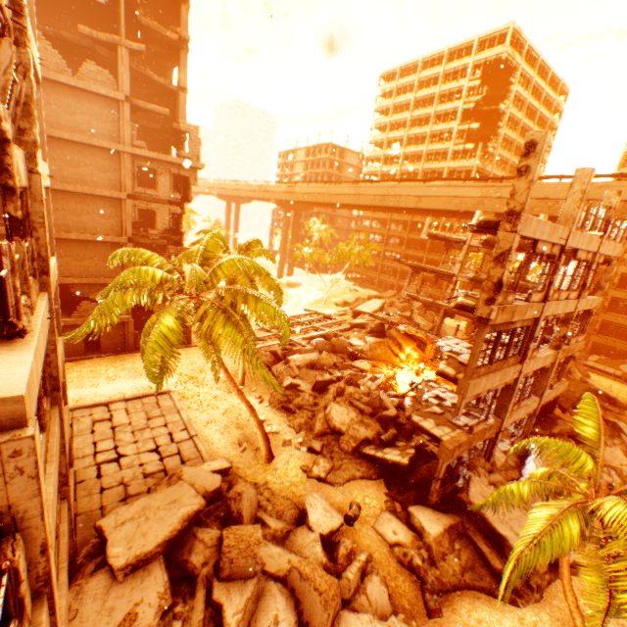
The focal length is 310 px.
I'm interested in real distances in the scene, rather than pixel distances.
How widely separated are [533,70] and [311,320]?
54.2m

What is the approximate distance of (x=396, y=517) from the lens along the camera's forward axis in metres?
14.0

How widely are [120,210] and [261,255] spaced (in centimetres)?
1115

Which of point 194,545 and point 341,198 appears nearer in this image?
point 194,545

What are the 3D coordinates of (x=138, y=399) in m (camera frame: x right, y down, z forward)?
(-10.80, 5.29, 19.36)

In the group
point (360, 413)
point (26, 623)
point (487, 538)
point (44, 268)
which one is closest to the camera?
point (26, 623)

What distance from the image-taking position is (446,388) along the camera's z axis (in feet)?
59.3

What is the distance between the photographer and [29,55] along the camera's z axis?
606 centimetres

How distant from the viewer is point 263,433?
51.0 feet

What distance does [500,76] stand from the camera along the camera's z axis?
51.6m

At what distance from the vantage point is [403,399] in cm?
2050

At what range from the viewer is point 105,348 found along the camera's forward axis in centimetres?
2506

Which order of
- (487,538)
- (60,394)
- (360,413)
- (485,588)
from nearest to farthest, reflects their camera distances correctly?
(60,394)
(485,588)
(487,538)
(360,413)

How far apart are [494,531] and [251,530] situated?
31.7 feet

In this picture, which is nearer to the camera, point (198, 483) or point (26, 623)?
point (26, 623)

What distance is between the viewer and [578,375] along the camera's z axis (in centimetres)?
2894

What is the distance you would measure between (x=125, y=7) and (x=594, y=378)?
51.5 m

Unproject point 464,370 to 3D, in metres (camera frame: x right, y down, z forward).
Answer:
(5.80, 2.20, 12.02)

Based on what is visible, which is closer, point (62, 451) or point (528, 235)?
point (62, 451)

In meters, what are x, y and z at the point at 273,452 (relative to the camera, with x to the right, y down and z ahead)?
(-2.10, 7.34, 16.61)

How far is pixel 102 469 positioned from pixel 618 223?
29.7m

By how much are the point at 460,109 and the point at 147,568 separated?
63708mm

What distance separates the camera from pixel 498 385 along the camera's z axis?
1404cm
